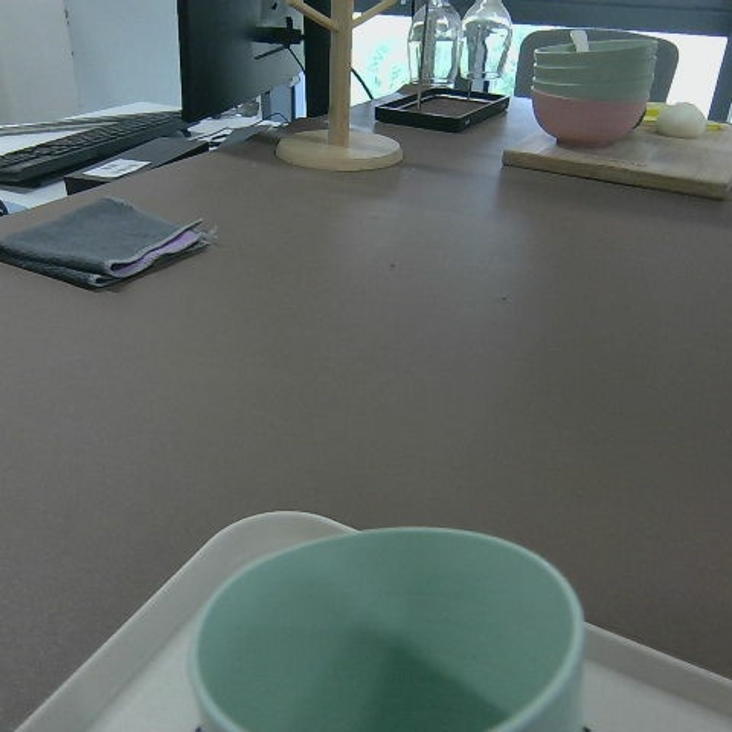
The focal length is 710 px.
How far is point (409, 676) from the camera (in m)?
0.16
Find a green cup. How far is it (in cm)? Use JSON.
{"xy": [388, 629], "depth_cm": 16.4}
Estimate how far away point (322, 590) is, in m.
0.16
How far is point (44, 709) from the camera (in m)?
0.21
